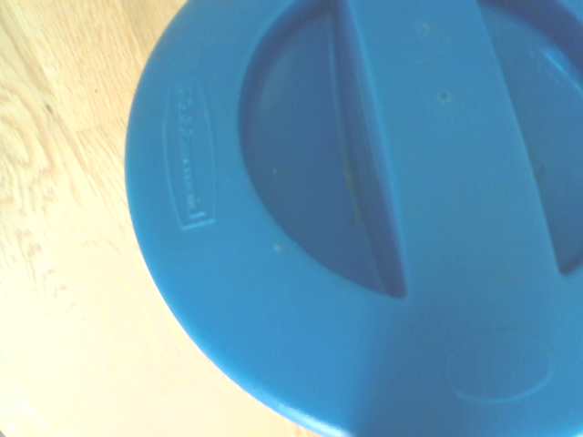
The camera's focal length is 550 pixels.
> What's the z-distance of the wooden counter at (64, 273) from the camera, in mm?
Around 361mm.
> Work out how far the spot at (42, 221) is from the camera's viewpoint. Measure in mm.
Depth: 341mm.
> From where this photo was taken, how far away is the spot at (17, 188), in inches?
Approximately 12.9in.
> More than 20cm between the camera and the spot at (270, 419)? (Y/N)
Y
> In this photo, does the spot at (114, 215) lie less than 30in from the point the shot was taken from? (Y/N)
Y
